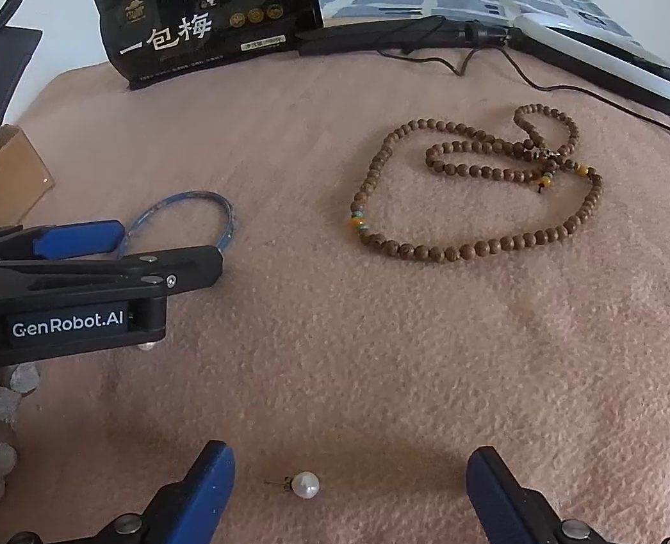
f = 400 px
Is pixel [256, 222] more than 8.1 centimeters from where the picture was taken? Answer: yes
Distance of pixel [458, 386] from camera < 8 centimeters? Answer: no
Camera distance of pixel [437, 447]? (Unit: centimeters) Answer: 11.7 centimeters
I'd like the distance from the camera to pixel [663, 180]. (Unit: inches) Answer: 7.7 inches
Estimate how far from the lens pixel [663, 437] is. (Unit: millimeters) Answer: 101 millimeters
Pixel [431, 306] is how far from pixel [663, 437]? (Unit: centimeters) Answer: 11.1 centimeters
